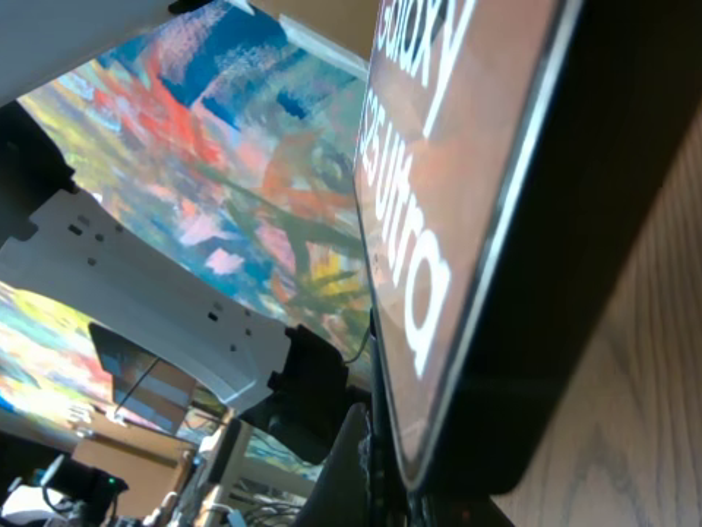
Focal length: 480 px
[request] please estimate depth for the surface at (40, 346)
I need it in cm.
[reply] 251.0 cm.
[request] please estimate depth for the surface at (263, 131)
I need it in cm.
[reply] 95.0 cm.
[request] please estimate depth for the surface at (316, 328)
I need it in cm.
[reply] 154.8 cm.
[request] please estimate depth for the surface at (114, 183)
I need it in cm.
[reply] 121.1 cm.
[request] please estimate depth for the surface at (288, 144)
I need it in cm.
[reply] 96.3 cm.
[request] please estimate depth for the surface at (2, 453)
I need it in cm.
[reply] 416.6 cm.
